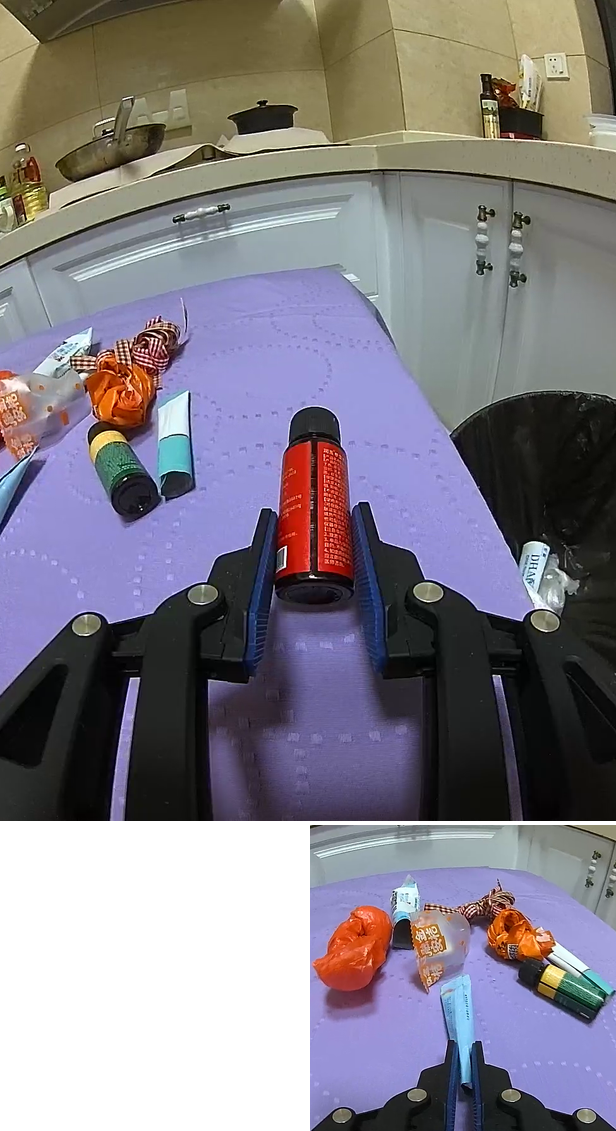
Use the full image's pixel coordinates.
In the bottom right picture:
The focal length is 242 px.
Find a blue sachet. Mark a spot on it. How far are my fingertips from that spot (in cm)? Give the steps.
Where the fingertips would meet: pixel (465, 1053), depth ≈ 13.1 cm
Blue sachet: pixel (459, 1010), depth ≈ 14.8 cm
Forward = object depth - fingertip depth = 14.8 - 13.1 = 1.7 cm
Right of the fingertips ≈ -0.4 cm
Down from the fingertips ≈ -2.2 cm
Distance = √(forward² + right² + down²) = √(1.7² + (-0.4)² + (-2.2)²) = 2.8 cm
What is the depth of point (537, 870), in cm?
79.3
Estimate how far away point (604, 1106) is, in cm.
11.9
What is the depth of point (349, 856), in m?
0.57
